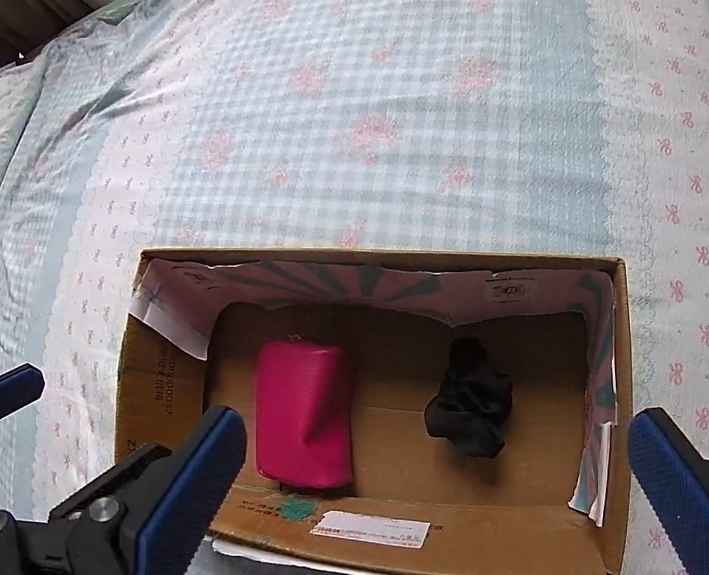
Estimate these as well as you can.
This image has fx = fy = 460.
Find the depth of point (x=421, y=242).
=> 12.4 inches
Which is further into the scene, point (x=416, y=182) or point (x=211, y=188)?
=> point (x=211, y=188)
What's the distance from my viewpoint to point (x=452, y=475)?
=> 10.3 inches
Would you say point (x=421, y=308) or point (x=399, y=108) is farther from the camera?
=> point (x=399, y=108)
How far does point (x=111, y=365) lie from the point of view of this shot?
=> 15.4 inches
How much is the distance from point (x=211, y=188) to point (x=421, y=242)?
=> 8.2 inches
